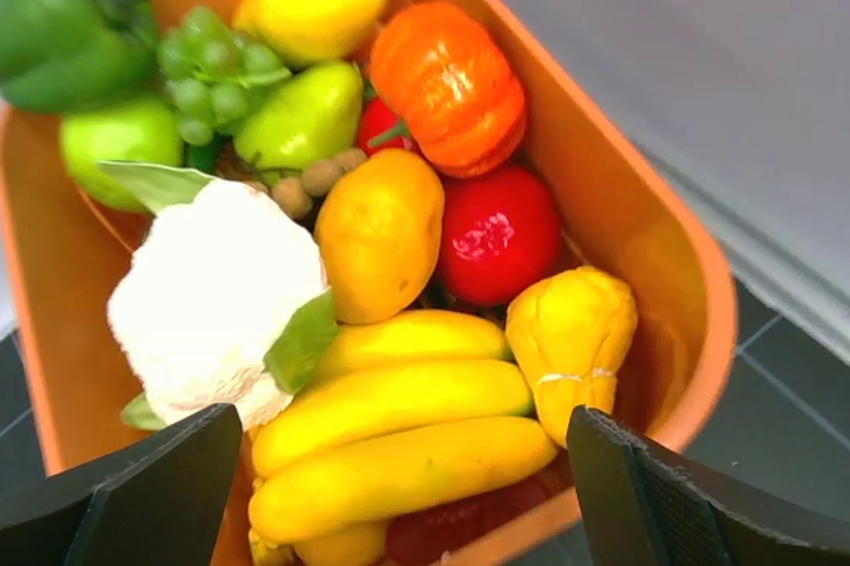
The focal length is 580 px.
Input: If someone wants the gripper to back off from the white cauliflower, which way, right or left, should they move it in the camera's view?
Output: right
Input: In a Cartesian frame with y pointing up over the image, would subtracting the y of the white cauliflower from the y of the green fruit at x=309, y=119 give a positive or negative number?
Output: positive
